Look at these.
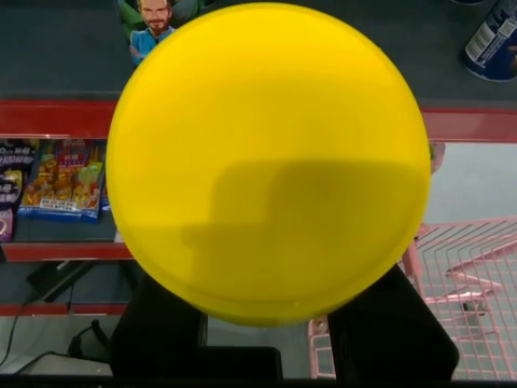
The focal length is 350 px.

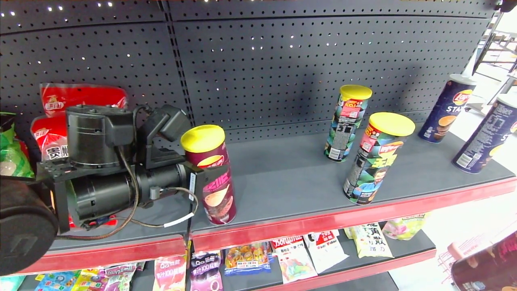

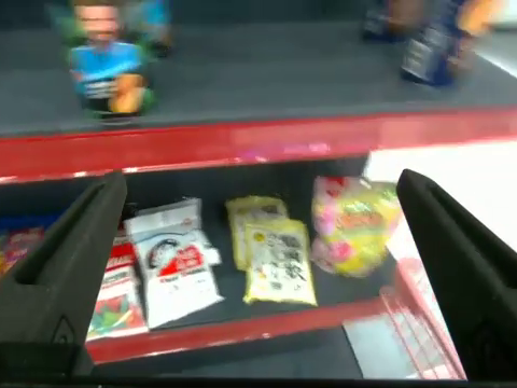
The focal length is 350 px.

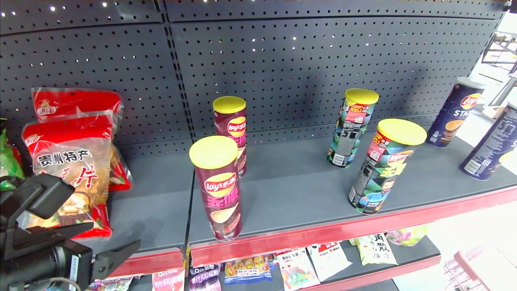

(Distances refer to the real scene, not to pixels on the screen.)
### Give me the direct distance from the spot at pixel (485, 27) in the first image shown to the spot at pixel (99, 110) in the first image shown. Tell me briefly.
Best guess: 41.7 cm.

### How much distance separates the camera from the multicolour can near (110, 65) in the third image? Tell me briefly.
Its depth is about 29.0 cm.

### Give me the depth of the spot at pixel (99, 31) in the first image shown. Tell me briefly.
It's 40.2 cm away.

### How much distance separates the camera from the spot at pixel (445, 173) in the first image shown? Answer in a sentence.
The camera is 151.6 cm from the spot at pixel (445, 173) in the first image shown.

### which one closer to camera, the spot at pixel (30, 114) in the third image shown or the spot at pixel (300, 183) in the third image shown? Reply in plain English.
The spot at pixel (30, 114) in the third image shown, I think.

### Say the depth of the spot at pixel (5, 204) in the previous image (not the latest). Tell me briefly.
Roughly 70.8 cm.

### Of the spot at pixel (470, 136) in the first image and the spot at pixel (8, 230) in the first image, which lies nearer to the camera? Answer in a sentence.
The spot at pixel (470, 136) in the first image is closer to the camera.

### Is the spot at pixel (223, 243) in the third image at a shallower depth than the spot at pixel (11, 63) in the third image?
No.

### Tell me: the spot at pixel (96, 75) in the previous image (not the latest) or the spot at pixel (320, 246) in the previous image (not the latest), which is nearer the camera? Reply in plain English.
Closer: the spot at pixel (96, 75) in the previous image (not the latest)

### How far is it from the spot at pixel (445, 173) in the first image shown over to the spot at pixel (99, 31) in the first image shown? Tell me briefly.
Somewhere around 147.0 cm.

